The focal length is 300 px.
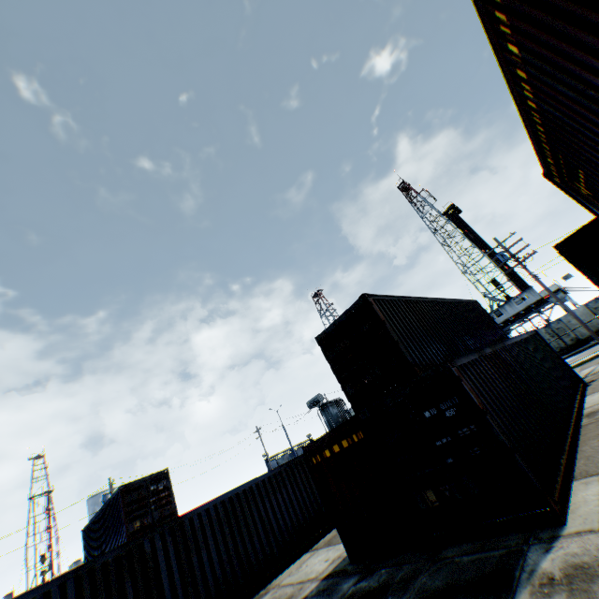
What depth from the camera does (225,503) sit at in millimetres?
10594

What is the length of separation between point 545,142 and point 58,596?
14.9 meters

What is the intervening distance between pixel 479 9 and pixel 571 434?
9.77 m

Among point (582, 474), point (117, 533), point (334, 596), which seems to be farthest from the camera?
point (117, 533)

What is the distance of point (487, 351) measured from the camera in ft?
27.2

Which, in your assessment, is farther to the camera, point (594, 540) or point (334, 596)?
point (334, 596)

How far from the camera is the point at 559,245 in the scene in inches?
602

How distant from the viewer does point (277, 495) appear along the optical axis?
11812mm

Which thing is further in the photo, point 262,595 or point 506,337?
point 506,337

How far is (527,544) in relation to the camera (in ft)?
15.9

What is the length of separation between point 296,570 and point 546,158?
13.5 meters

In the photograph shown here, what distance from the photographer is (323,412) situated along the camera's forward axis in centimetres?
2878

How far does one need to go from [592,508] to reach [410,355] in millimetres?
4428

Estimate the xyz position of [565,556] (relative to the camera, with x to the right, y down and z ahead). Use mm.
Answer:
(3692, 3562, 4152)

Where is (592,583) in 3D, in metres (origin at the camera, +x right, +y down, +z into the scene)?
(3.45, 3.34, 3.52)

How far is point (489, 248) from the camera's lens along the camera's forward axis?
4628 cm

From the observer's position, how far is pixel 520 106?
5.18m

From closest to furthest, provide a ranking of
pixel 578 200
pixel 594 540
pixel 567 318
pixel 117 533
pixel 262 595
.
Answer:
pixel 594 540 < pixel 578 200 < pixel 262 595 < pixel 117 533 < pixel 567 318

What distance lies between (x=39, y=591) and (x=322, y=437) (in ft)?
25.0

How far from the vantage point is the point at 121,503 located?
16.0m

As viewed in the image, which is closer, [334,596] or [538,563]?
[538,563]

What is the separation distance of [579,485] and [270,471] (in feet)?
32.4

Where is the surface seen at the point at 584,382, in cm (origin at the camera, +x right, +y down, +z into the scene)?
(1343, 390, 1411)
